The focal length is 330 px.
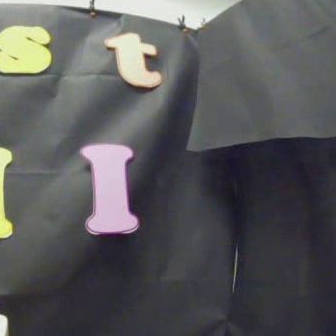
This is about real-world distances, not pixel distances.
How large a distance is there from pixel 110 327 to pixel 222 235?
488mm

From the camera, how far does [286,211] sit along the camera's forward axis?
866mm

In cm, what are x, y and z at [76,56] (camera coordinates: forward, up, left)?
(100.8, 44.2, 26.3)

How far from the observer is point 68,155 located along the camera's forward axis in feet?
2.92

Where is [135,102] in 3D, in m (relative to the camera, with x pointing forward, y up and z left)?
(1.035, 0.243, 0.091)

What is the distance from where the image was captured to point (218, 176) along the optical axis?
1.08m

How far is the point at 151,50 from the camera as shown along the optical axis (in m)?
1.14

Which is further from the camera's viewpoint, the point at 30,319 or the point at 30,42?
the point at 30,42

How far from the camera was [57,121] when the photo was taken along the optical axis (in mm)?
906

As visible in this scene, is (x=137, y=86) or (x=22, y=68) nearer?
(x=22, y=68)

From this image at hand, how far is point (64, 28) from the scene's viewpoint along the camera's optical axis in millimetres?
1027

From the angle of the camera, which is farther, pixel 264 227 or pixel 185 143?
pixel 185 143

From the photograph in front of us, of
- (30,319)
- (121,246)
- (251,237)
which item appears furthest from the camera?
(251,237)

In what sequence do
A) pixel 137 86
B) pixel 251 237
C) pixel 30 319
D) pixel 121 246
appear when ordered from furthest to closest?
pixel 137 86, pixel 251 237, pixel 121 246, pixel 30 319

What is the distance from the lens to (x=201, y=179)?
1.05 m

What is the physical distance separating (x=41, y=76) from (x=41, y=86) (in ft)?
0.15

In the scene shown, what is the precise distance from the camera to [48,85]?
0.93 meters

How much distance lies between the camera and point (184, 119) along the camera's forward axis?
109.8 centimetres

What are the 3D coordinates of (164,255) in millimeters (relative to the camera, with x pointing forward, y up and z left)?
(934, -293, 2)

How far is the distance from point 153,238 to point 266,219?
355 millimetres

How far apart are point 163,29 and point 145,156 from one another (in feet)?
2.20

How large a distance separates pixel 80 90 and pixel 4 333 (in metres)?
0.82

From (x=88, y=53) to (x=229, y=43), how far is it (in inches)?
19.62
